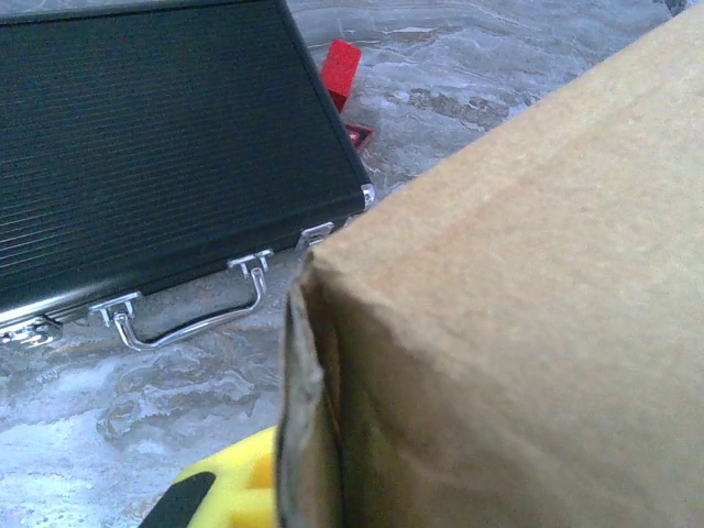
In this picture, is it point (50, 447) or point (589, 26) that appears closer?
point (50, 447)

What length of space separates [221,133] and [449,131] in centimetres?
24.4

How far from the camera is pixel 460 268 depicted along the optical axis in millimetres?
70

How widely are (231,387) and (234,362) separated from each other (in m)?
0.02

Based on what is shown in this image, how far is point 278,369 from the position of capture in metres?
0.33

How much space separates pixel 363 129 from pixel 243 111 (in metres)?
0.13

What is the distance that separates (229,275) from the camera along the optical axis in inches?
13.39

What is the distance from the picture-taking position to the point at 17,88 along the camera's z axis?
273 millimetres

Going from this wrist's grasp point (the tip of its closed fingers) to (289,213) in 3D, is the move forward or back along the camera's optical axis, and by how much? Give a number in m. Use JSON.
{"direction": "forward", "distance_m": 0.211}

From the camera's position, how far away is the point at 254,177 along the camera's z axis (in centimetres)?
30.3

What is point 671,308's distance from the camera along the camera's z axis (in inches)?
2.74

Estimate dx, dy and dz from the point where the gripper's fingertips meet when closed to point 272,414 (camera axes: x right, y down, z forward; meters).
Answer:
(-0.065, 0.076, 0.227)

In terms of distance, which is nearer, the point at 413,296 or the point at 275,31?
the point at 413,296

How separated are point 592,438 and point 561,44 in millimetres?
619

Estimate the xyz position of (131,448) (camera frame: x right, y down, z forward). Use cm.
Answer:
(-15.3, 12.4, 28.9)

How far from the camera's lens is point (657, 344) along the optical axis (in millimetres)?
65

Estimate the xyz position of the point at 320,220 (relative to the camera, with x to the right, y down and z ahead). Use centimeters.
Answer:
(-2.7, -3.2, 31.5)

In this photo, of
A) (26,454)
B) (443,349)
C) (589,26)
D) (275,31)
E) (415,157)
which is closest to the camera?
(443,349)

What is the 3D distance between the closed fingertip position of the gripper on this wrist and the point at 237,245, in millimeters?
223

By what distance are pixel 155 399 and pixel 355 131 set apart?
11.10 inches

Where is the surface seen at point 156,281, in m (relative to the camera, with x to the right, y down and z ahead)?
(-0.132, 0.011, 0.282)

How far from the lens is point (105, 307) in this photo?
27.8 cm

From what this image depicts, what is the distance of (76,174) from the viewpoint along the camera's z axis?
0.881 ft

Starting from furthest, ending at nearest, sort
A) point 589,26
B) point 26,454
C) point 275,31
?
point 589,26 → point 275,31 → point 26,454

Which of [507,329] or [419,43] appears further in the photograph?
[419,43]

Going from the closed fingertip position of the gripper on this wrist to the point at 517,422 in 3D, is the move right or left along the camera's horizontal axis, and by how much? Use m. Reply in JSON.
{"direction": "right", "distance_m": 0.019}

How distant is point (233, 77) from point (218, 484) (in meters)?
0.32
